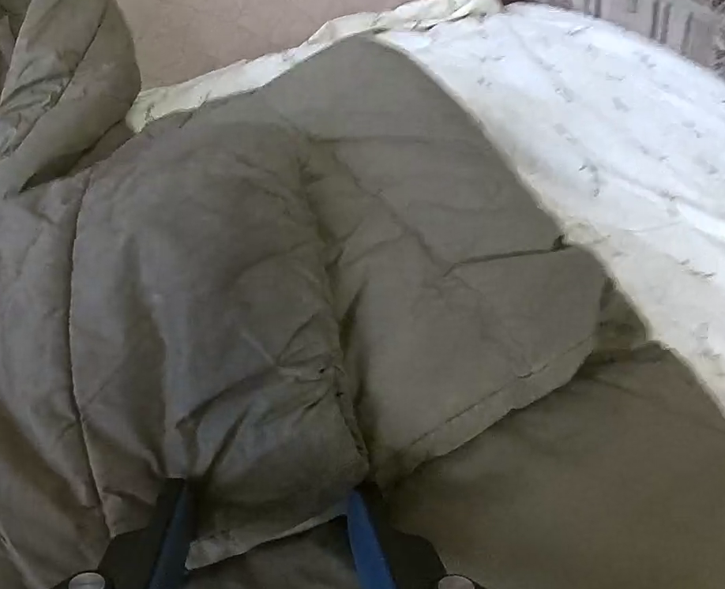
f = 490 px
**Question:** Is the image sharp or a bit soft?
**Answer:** The image is a bit soft, with fine details smeared.

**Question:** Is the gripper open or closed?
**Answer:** Open

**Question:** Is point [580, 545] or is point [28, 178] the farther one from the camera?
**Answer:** point [28, 178]

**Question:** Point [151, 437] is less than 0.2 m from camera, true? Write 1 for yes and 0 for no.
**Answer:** 1

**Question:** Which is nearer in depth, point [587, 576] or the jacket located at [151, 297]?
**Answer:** point [587, 576]

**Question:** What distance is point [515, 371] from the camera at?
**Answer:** 0.124 m

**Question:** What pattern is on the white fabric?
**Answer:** Small, scattered grey marks

